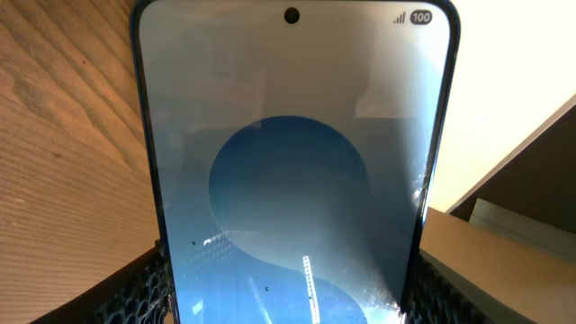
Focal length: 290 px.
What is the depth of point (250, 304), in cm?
9.0
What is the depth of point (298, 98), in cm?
7.1
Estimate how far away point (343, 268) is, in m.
0.086
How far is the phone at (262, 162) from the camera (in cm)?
7.5
